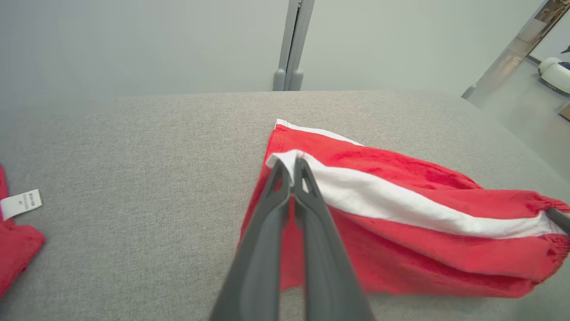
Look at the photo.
1. Could you check if the spot at <62, 150> is closer to the camera than 600 millimetres?
yep
2. For this image, determine the depth of the spot at <335, 38>. Roughly is fine. Don't use digits.
seven hundred fifteen millimetres
3. Between the spot at <421, 140> and the spot at <221, 34>, which is nearer the lens?
the spot at <421, 140>
4. Identify the one closer to the camera: the spot at <363, 81> or the spot at <128, 39>.
the spot at <128, 39>
5. What distance is there between the spot at <62, 150> and the spot at <335, 38>? Roughly is fine. Don't use digits.
seven hundred forty-four millimetres
